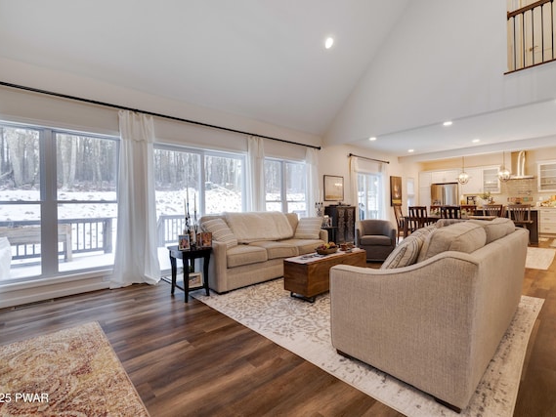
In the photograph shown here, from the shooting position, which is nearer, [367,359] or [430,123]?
[367,359]

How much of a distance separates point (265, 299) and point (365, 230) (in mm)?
2850

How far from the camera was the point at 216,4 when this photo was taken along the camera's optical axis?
3.53 meters

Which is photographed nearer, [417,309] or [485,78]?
[417,309]

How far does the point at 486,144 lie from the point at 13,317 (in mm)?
9508

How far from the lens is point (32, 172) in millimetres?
3489

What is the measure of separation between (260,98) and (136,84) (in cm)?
203

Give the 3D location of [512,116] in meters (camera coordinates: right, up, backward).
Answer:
(4.16, 1.63, -4.74)

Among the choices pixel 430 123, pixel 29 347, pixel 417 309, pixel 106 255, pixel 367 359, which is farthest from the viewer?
pixel 430 123

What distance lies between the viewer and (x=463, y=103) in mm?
4427

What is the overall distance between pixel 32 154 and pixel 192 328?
298 centimetres

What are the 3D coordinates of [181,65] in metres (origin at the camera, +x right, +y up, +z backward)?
(-1.39, 2.07, -4.07)

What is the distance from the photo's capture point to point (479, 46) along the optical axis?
4.26m

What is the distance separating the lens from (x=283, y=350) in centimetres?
210

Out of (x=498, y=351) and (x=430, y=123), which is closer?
(x=498, y=351)

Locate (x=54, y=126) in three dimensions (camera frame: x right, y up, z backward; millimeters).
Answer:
(-2742, 1009, -3509)

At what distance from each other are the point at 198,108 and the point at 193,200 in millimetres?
1579

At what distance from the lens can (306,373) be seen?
1.80 m

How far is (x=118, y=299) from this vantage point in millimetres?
3382

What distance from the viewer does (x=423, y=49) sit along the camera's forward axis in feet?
16.1

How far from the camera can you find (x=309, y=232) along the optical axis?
4.71 m

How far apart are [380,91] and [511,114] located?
228 centimetres

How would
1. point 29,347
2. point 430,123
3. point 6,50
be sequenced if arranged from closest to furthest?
point 29,347
point 6,50
point 430,123
